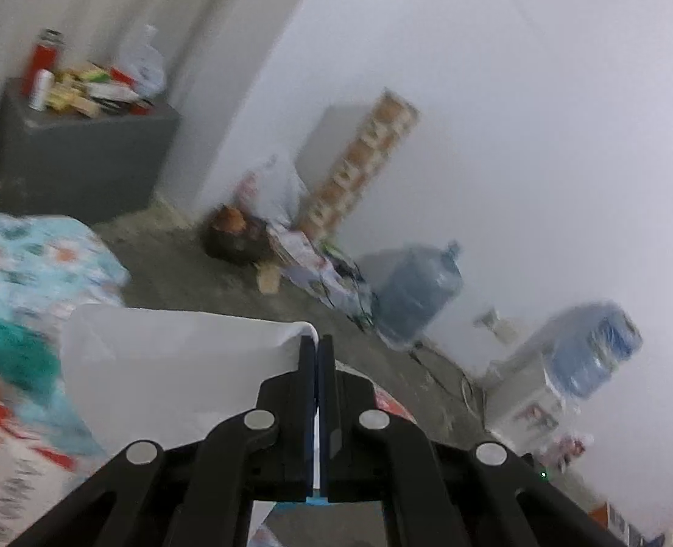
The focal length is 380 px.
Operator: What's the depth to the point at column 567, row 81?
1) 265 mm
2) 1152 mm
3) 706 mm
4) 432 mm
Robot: 2) 1152 mm
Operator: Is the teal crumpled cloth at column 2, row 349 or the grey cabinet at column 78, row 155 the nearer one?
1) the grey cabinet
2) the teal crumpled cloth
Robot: 2) the teal crumpled cloth
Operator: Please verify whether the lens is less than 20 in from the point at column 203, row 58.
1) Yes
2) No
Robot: 2) No
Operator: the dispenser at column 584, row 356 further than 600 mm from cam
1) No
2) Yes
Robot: 2) Yes
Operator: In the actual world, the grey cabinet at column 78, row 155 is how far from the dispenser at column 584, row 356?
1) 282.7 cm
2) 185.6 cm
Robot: 2) 185.6 cm
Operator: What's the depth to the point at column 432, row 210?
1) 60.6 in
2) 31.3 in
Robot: 1) 60.6 in
